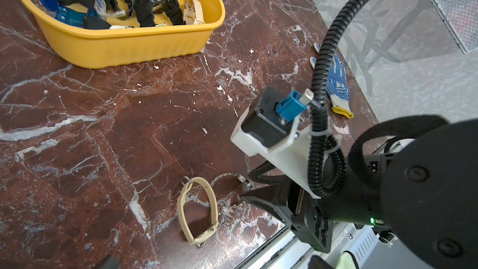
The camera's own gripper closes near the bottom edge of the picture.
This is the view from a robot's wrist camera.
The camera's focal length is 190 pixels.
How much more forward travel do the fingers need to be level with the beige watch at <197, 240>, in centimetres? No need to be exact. 9 centimeters.
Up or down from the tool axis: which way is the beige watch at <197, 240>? Down.
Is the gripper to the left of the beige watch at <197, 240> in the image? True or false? False.
